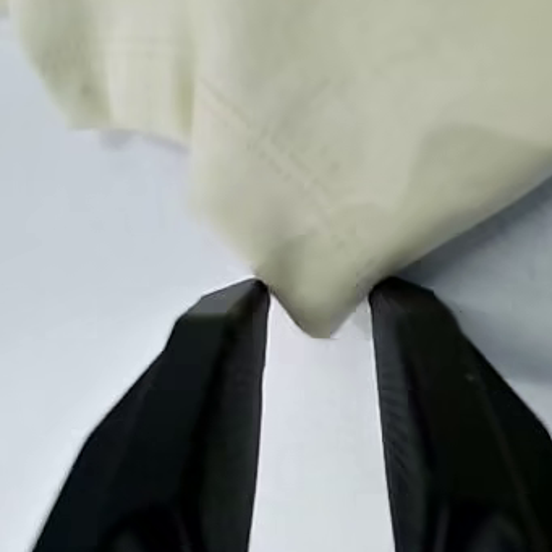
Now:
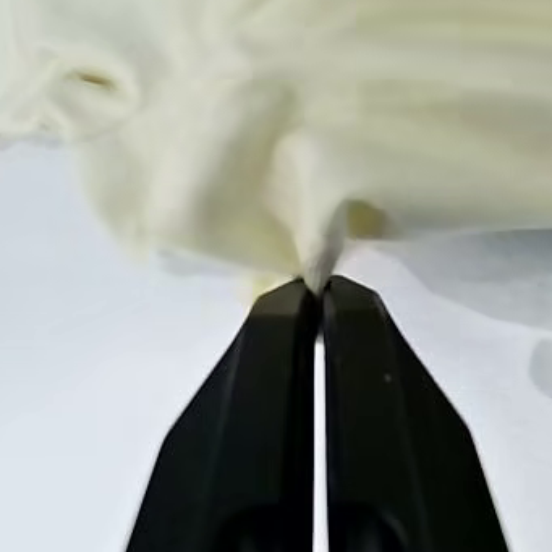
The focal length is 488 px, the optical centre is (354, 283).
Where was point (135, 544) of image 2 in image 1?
on the gripper
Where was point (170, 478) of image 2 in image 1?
on the gripper
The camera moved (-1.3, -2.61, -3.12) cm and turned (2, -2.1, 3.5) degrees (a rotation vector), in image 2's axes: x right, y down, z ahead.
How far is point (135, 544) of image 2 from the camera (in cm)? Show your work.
Match in image 1: it moves with the camera, so can't triangulate
Depth ≈ 5.4 cm
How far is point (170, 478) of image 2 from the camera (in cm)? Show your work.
Match in image 1: it moves with the camera, so can't triangulate
Depth ≈ 6.0 cm
